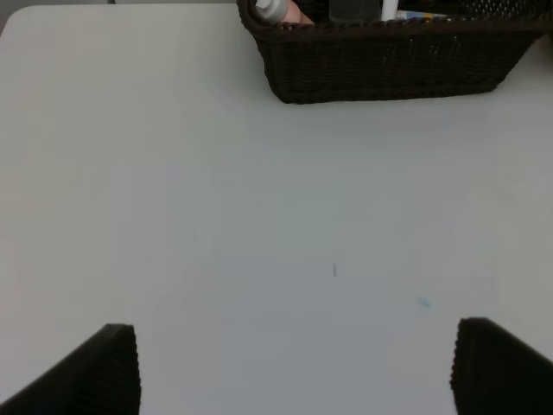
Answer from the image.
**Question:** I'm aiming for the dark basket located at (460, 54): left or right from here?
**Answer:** Right, as far as I can tell.

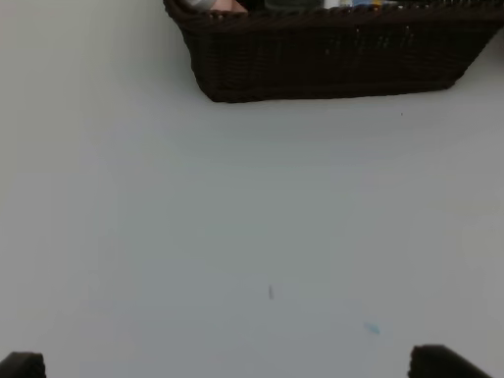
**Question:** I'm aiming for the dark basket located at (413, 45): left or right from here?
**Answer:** Right, as far as I can tell.

